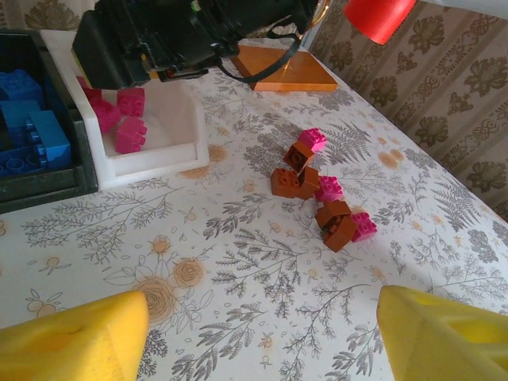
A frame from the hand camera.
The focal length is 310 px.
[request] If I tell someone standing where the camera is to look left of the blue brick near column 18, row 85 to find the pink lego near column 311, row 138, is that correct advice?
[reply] no
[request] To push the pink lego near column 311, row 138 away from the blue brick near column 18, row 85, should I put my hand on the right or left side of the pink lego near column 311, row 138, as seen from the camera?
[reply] left
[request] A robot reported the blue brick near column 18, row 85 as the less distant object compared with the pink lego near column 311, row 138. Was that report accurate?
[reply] yes
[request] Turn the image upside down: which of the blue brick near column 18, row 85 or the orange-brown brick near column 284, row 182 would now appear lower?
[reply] the blue brick
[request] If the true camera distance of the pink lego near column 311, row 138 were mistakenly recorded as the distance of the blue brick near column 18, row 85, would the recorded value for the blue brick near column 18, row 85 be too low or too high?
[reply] too high
